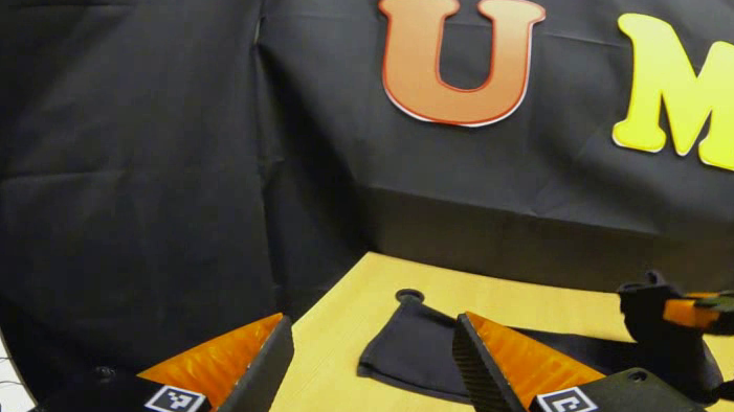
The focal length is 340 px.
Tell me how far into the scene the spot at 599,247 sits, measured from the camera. About 51.7 cm from the camera.
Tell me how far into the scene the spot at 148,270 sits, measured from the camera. About 57.1 cm from the camera.
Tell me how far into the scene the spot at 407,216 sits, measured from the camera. About 66.1 cm from the camera.
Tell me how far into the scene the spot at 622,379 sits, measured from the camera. About 6.4 cm from the camera.
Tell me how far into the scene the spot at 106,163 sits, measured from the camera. About 47.7 cm from the camera.
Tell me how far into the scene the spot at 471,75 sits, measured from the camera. About 53.1 cm from the camera.
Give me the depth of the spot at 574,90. Around 46.7 cm.
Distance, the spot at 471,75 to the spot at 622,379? approx 57.8 cm
